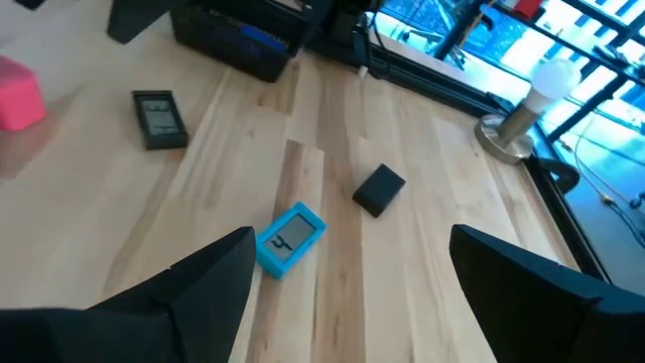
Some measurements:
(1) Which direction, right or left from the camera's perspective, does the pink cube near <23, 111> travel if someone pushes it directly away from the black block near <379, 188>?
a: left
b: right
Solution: a
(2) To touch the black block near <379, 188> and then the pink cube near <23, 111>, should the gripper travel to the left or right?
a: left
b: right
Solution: a
